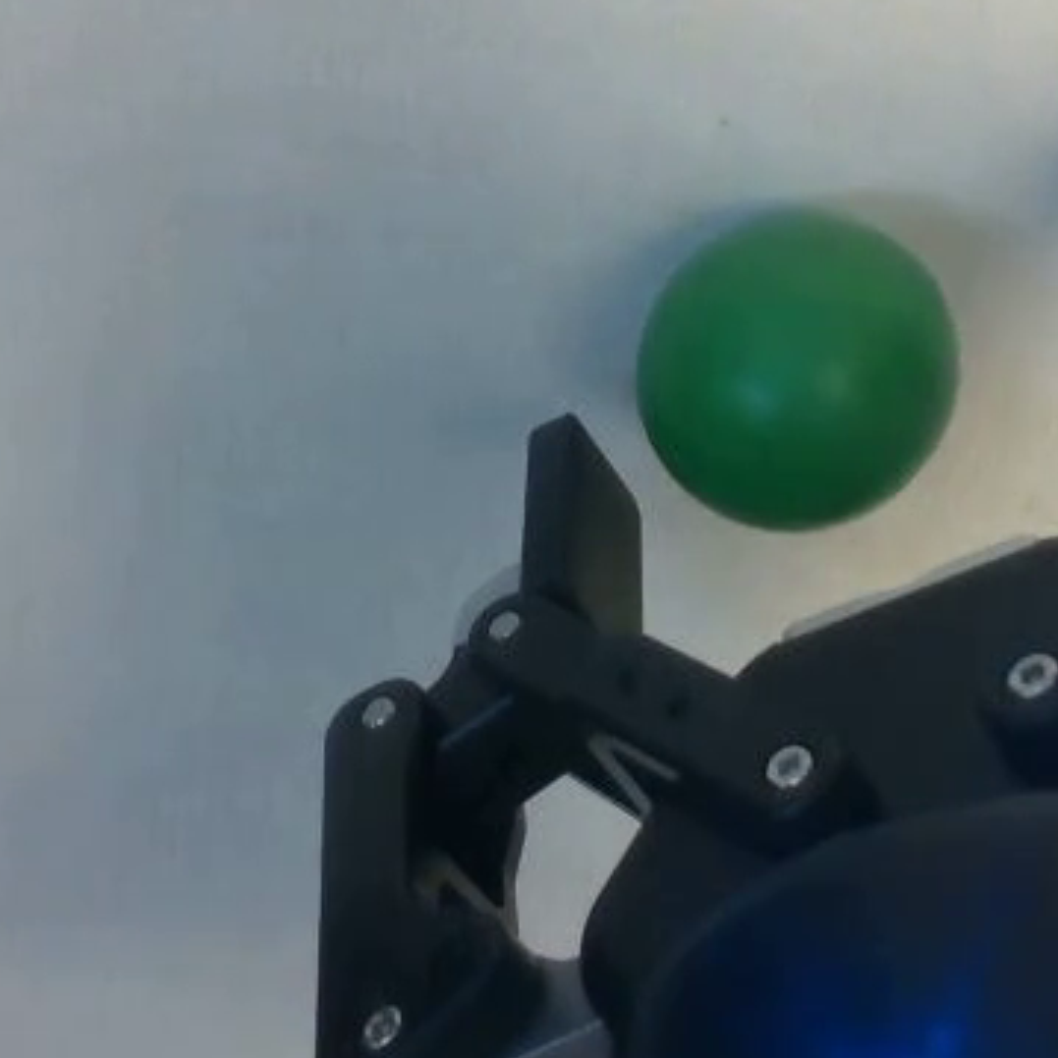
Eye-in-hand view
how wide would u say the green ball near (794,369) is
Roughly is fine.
4 cm
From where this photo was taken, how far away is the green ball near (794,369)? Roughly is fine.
23 cm
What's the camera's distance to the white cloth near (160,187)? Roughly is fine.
26 cm
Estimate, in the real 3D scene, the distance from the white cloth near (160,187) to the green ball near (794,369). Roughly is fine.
10 cm
